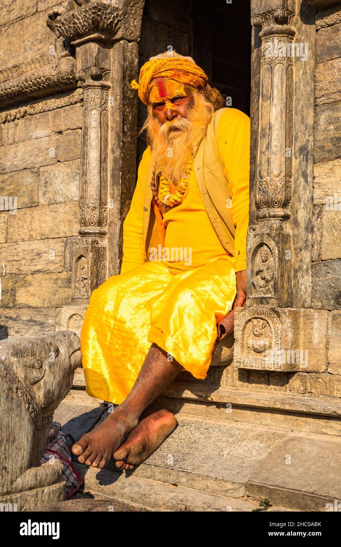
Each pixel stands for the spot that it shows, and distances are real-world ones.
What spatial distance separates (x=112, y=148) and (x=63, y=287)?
1226 millimetres

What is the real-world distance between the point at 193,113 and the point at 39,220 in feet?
6.53

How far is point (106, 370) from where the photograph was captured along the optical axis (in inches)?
168

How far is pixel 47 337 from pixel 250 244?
1253 millimetres

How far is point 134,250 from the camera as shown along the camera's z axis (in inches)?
195

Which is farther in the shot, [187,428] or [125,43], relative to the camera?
[125,43]

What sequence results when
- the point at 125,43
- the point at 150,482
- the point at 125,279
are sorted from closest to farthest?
1. the point at 150,482
2. the point at 125,279
3. the point at 125,43

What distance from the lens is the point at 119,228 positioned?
5.24 metres

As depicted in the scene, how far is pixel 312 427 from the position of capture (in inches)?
140

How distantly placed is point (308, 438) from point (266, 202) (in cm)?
131

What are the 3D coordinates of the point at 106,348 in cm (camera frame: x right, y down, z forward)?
(-40, 48, 428)

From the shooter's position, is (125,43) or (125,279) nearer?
(125,279)

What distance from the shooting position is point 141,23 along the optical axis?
5.52m

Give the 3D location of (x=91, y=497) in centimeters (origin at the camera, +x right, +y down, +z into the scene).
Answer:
(-45, 126, 381)

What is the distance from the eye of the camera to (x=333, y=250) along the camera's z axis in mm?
3729

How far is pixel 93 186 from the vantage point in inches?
208

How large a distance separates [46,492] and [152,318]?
3.87ft

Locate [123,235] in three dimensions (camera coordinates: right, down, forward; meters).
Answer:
(-0.36, -0.29, 5.17)

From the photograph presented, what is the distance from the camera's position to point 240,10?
6.90 metres

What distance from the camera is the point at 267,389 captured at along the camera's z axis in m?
3.83

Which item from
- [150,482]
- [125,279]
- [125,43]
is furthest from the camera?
[125,43]

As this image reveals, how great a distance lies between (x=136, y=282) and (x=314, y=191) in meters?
1.31

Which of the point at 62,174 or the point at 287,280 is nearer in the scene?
the point at 287,280
